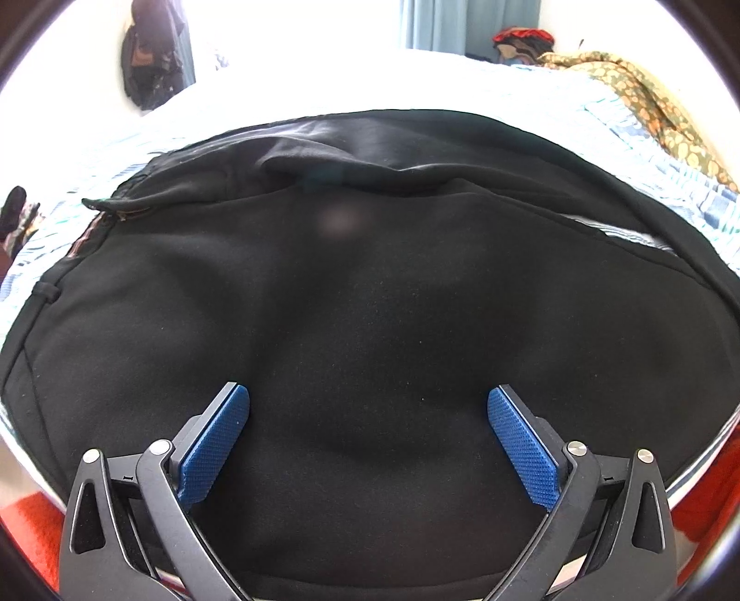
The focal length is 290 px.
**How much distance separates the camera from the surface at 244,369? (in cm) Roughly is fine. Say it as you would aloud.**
Twelve centimetres

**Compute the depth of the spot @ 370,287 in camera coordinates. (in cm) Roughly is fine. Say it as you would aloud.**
Thirteen centimetres

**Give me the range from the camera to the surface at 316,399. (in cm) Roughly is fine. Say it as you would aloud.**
Eleven centimetres

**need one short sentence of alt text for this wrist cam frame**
A two-fingered gripper with blue pads is over a black garment spread on a bed.

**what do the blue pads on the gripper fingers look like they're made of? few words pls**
Textured rubber or soft plastic

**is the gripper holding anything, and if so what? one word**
Nothing

